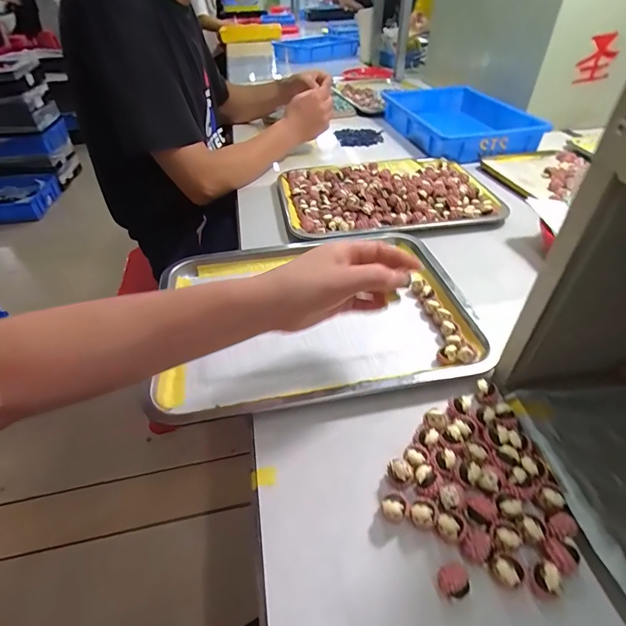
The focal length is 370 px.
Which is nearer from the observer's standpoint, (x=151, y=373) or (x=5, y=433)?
(x=151, y=373)

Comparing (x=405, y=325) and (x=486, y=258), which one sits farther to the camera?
(x=486, y=258)

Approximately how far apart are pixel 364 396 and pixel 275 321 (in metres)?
0.111

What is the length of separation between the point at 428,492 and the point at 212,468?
962mm

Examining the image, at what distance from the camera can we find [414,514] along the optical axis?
0.873 feet

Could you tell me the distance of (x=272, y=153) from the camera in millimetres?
768

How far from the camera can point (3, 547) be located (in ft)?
3.420

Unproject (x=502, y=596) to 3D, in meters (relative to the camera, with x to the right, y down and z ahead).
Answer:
(0.122, 0.182, 0.241)

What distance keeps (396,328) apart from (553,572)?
246 mm

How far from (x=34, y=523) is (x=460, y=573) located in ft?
4.291

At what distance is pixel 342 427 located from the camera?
336mm

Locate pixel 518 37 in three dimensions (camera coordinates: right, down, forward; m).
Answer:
(0.676, -0.905, 1.228)

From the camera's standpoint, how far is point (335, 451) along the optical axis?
1.044 ft

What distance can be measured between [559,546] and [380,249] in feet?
0.821

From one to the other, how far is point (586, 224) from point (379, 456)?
22.8 centimetres

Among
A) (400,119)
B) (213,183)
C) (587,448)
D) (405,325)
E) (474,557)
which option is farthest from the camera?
(400,119)

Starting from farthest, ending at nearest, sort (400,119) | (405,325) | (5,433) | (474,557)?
(5,433) → (400,119) → (405,325) → (474,557)

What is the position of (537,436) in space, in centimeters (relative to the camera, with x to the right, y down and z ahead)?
(18.5, 10.2, 30.9)

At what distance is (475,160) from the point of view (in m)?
0.809

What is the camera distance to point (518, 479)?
0.282 m

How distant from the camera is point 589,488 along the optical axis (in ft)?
0.905

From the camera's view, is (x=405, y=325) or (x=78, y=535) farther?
(x=78, y=535)

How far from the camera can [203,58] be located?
922 mm
